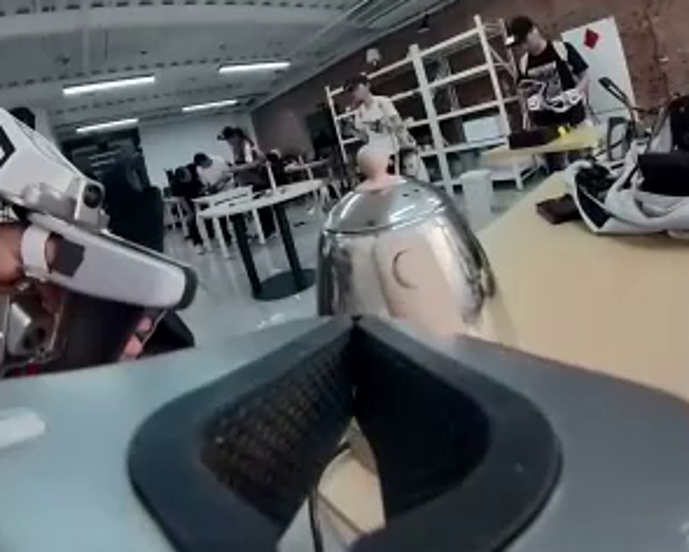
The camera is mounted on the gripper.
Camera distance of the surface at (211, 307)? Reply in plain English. About 2.91 metres.
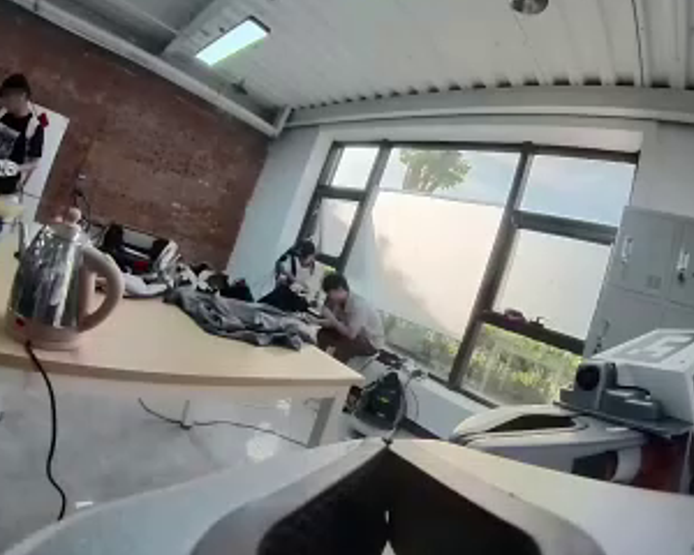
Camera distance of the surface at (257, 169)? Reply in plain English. About 4.83 metres.
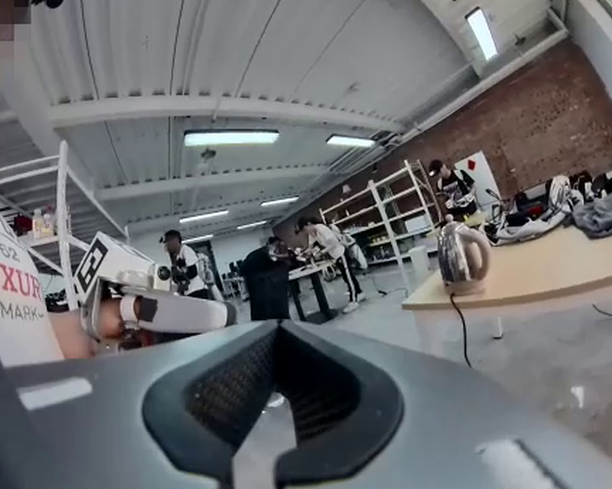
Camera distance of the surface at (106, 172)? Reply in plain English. About 2.18 metres.
